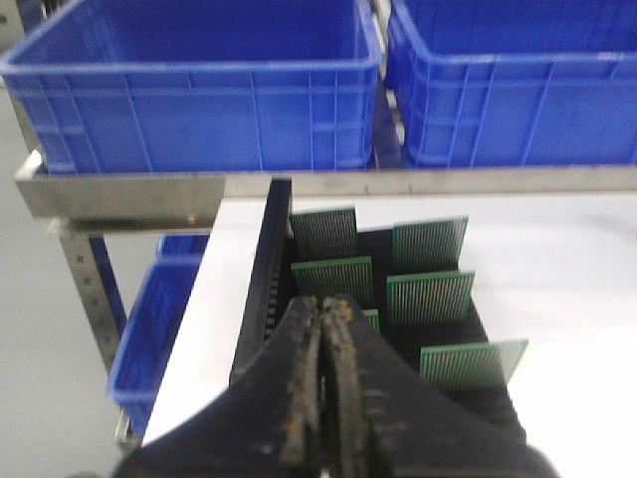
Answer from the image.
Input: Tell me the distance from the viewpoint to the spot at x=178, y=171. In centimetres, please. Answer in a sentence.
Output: The spot at x=178, y=171 is at a depth of 62.0 cm.
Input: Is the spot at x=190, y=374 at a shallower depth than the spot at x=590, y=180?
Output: Yes.
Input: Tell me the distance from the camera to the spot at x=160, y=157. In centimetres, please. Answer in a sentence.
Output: The spot at x=160, y=157 has a depth from the camera of 60.4 cm.
